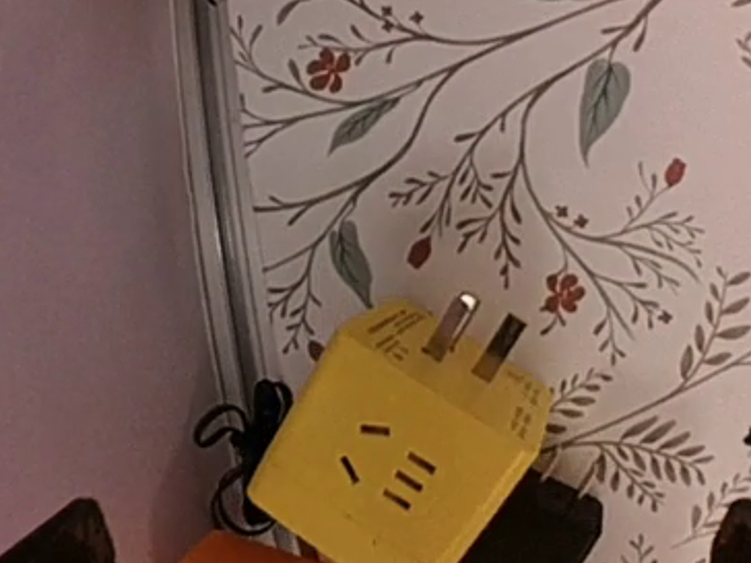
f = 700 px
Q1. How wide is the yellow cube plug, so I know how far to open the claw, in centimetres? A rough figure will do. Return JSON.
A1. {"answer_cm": 6}

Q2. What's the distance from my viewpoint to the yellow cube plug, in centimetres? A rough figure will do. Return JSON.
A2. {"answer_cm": 17}

